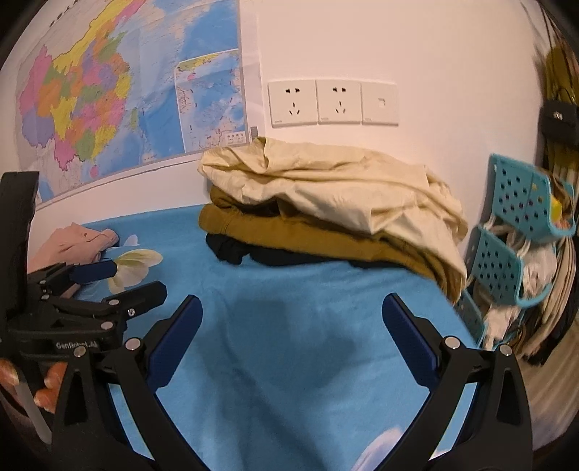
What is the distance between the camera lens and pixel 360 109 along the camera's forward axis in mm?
353

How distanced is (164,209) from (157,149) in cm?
14.0

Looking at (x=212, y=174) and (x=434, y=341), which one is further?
(x=212, y=174)

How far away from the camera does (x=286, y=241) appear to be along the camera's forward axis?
0.288 m

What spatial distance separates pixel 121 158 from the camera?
0.382 meters

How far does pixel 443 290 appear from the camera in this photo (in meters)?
0.257

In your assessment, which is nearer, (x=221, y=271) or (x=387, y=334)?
(x=387, y=334)

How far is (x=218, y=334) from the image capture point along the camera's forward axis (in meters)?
0.224

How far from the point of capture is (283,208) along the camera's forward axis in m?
0.298

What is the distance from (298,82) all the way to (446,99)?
32.0cm

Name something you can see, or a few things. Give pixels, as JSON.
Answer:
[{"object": "pink garment", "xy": [72, 243]}, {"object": "cream garment", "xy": [325, 184]}]

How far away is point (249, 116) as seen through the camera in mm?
364

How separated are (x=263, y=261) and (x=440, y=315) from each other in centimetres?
24.9

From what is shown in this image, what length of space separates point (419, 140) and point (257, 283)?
41.6 centimetres

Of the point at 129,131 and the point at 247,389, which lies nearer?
the point at 247,389

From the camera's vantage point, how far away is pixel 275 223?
0.985 ft

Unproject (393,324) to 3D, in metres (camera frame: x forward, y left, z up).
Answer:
(0.097, -0.052, -0.044)

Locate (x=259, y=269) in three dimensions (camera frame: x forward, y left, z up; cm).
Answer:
(31.8, 4.3, -4.8)
